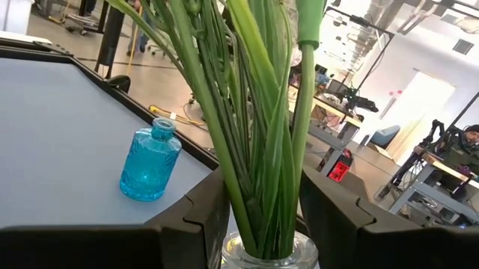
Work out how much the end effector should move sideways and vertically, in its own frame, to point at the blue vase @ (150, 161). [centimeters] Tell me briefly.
Move the gripper 12.9 centimeters left and 8.3 centimeters down.

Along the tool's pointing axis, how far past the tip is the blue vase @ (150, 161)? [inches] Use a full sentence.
In the gripper's forward direction, the gap from the tips to the blue vase @ (150, 161) measures 7.1 inches.

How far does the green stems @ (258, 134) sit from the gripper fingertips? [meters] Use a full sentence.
The gap between the jaw tips and the green stems @ (258, 134) is about 0.026 meters.

